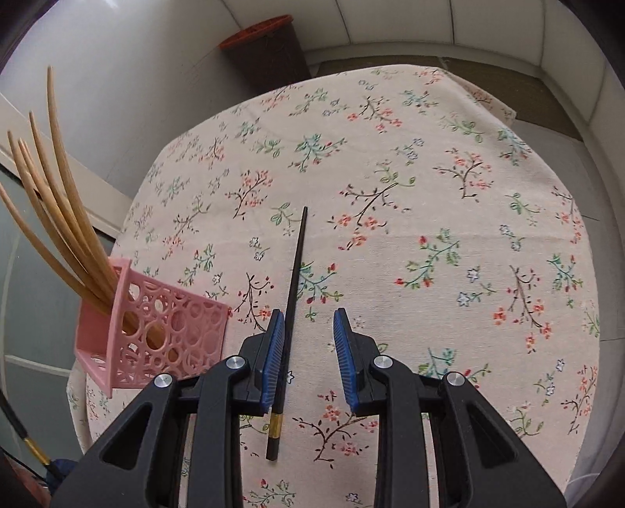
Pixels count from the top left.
Which of pixel x=412, y=152 or the pink perforated holder @ x=164, y=336 is the shorter distance from the camera?
Answer: pink perforated holder @ x=164, y=336
Which of pixel x=204, y=283 or pixel x=245, y=377 is the shorter distance from the camera?
Answer: pixel x=245, y=377
Which of pixel x=441, y=283 or pixel x=363, y=92 is the shorter distance from the camera?
Answer: pixel x=441, y=283
Estimate how far pixel x=238, y=345 lies from the pink perforated holder @ x=164, y=336 in the physical scene. Give it in meters. Just the number.
Answer: 0.063
Any idea how far pixel x=204, y=283 is from pixel x=363, y=92? Give it in meters. Just the number.
Answer: 0.256
Quick one: depth of pixel x=408, y=225? Give it in meters. Just the number.
Answer: 0.159
From the camera, how far is pixel x=238, y=345? Give it in meters. Just the number.
Answer: 0.172
